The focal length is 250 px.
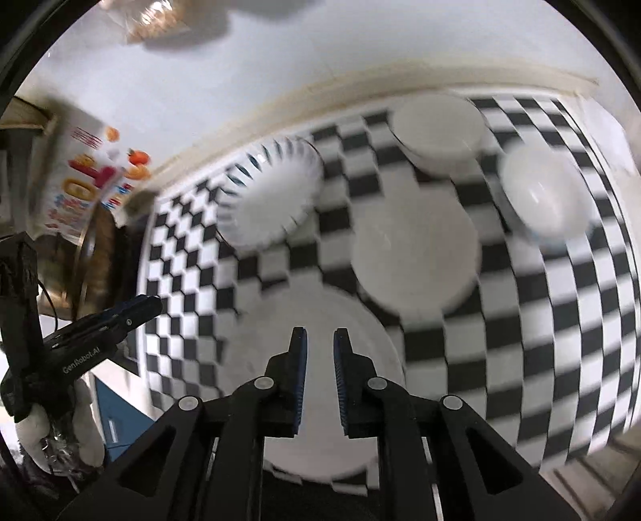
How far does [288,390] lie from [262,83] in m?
0.406

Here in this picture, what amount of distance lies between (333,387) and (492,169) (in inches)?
12.64

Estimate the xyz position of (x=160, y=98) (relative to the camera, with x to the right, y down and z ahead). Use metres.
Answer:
(-0.267, -0.290, 0.272)

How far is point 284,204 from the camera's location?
12.97 inches

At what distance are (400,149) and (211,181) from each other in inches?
13.39

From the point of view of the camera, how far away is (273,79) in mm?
288

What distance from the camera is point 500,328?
0.642 ft

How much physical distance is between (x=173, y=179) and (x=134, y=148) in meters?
0.133

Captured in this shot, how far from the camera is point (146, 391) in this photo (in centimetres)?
38.3

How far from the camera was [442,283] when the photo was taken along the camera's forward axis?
18.5 centimetres

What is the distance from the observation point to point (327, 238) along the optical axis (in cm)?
29.4

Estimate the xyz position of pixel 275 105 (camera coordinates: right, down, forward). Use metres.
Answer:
(-0.071, -0.275, 0.337)

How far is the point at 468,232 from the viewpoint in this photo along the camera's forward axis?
0.589 feet

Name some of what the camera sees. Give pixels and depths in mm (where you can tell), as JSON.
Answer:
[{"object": "plain white bowl", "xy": [416, 249], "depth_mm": 200}, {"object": "large white plate", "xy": [256, 341], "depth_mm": 286}, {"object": "wide white bowl", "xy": [440, 132], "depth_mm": 203}, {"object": "deeper white bowl", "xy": [549, 192]}]

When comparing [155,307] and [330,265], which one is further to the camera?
[330,265]

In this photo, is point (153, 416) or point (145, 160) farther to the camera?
point (145, 160)

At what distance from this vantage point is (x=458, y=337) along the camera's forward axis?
0.700 feet

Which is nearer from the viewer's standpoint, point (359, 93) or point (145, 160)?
point (359, 93)
